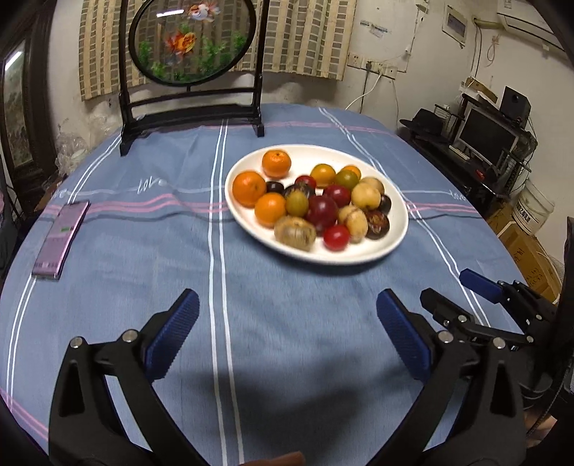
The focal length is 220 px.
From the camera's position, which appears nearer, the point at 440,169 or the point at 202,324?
the point at 202,324

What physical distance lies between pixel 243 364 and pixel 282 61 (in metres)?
1.159

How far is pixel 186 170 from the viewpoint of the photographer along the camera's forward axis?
34.3 cm

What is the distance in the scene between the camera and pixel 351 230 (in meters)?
0.242

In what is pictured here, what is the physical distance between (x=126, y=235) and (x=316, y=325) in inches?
9.95

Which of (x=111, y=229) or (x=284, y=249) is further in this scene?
(x=111, y=229)

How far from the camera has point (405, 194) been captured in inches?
13.95

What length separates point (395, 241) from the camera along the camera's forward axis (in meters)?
0.231

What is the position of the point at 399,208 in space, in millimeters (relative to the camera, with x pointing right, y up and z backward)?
(164, 28, -290)

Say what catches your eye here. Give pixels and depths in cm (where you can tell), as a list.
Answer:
- monitor (484, 138)
- blue striped cloth (287, 358): 16.4 cm
- white plate (396, 234): 25.1 cm
- black stand (189, 43)
- phone (60, 238)

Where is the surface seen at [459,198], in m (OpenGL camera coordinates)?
(0.387, 0.065, -0.382)

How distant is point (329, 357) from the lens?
0.547ft

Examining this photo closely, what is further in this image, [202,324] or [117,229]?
[117,229]

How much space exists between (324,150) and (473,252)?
32.4 cm

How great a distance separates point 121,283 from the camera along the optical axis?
186mm

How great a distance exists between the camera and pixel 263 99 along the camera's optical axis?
1039 mm

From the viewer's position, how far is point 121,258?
8.17 inches

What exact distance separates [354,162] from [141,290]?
14.60 inches
